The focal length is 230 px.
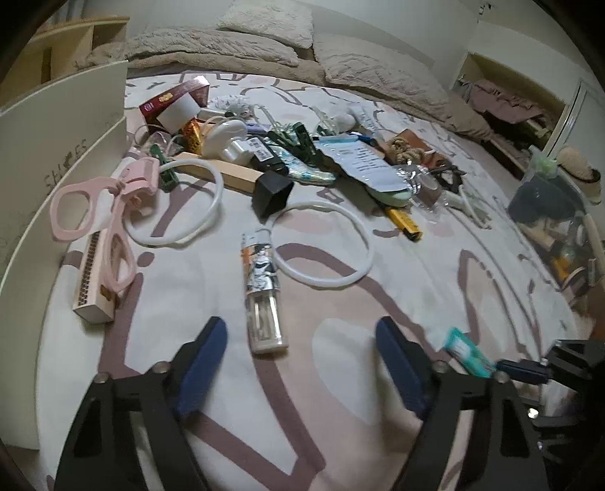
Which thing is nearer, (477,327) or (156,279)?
(156,279)

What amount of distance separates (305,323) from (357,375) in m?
0.041

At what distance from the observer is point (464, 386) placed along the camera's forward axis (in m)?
0.056

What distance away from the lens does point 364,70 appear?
626 millimetres

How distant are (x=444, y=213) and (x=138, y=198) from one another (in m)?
0.331

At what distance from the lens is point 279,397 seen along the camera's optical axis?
9.5cm

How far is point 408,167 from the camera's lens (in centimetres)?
25.3

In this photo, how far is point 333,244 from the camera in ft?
0.552

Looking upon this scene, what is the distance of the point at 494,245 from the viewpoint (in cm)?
25.5

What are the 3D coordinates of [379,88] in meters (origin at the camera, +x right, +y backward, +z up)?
(0.300, -0.670, 0.650)

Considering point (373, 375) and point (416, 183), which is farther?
point (416, 183)

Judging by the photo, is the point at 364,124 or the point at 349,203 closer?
the point at 349,203

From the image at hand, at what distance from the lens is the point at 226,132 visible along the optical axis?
0.585 ft

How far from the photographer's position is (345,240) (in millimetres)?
174

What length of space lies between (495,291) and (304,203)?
0.227 m

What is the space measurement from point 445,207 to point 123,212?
36.1 cm

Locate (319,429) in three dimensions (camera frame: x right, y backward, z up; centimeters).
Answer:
(0.9, -8.8, -7.9)

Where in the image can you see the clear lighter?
[262,291]
